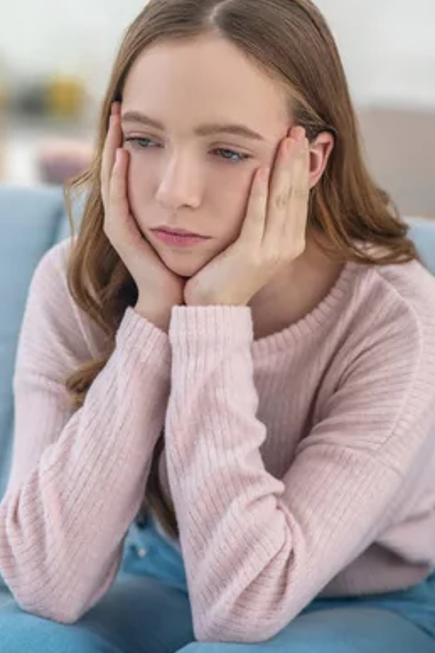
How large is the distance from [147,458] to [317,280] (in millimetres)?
271

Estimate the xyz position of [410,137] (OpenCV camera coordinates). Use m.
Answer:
(0.35, -0.35, 2.88)

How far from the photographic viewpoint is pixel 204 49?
1.48 m

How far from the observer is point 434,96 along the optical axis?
5.25m

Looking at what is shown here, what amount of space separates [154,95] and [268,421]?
14.4 inches

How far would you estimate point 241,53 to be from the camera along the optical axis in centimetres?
149

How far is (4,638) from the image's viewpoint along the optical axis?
1442 millimetres

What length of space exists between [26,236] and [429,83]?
11.4ft

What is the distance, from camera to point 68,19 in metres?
5.79

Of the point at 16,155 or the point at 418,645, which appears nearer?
the point at 418,645

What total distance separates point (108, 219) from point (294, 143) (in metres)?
0.21

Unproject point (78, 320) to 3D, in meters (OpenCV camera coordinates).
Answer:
(-0.15, -0.01, 1.67)

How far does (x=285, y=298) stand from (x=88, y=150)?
1.33 metres

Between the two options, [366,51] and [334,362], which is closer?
[334,362]

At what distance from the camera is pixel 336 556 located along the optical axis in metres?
1.47

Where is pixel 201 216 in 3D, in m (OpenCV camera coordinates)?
(-0.02, -0.11, 1.52)

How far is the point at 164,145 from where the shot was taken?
1.51 metres

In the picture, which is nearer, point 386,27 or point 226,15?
point 226,15

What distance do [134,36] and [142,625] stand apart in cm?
58

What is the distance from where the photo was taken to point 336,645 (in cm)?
147

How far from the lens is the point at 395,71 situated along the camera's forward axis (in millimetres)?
5383
